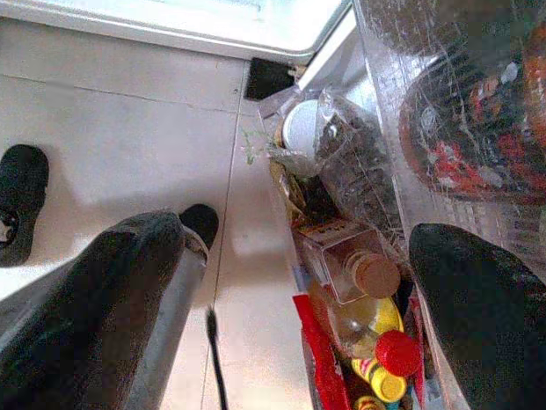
- how much farther the floor tiles at pixel x=104, y=142 is than the red cap at pixel x=395, y=353: 34.9 cm
- how much farther the surface at x=60, y=57 is than the surface at x=445, y=265: 48.3 cm
- how much farther the surface at x=10, y=237 is than the surface at x=186, y=29: 7.4 cm
- the surface at x=479, y=334 depth value: 7.1 cm
